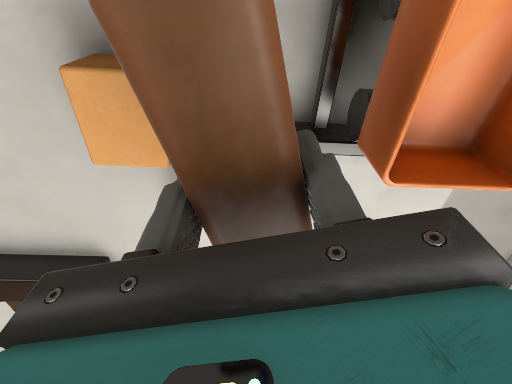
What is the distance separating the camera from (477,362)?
38mm

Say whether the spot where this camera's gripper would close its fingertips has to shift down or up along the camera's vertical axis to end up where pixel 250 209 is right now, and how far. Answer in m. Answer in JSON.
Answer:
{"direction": "down", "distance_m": 0.027}

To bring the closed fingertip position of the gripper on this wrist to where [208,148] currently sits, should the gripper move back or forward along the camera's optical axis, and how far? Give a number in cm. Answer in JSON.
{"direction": "back", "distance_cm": 5.8}

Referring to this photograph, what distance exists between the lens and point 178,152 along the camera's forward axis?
0.308 ft

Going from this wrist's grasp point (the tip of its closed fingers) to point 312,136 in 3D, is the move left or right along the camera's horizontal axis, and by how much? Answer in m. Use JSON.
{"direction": "right", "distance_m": 0.032}

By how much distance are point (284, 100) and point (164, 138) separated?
43 millimetres

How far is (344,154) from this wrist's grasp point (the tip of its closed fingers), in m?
0.147

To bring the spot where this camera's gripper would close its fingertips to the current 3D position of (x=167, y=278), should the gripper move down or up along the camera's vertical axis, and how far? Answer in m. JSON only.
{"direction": "down", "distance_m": 0.041}

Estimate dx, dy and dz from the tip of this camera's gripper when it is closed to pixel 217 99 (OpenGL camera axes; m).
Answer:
(-0.009, 0.009, 0.068)

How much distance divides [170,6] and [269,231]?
87 mm

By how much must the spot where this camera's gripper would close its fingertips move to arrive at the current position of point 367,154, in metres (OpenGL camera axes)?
(0.085, 0.007, -0.041)

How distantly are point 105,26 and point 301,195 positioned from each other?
85 mm

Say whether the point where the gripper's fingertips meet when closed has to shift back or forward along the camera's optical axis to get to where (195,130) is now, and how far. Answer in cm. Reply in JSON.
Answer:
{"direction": "back", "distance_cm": 6.2}

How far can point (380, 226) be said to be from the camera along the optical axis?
62mm

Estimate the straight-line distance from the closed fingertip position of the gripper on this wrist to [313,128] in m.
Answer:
0.150

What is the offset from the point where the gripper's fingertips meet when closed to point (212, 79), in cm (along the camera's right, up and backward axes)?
(-1.0, 1.4, 7.2)

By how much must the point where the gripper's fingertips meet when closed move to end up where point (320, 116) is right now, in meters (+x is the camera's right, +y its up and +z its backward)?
(0.070, 0.058, -0.123)

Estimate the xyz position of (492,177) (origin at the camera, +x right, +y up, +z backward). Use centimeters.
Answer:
(16.7, 1.0, -18.6)

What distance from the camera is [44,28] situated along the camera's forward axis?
239mm

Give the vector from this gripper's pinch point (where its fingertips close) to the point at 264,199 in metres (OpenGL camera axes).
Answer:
(0.007, -0.023, 0.044)
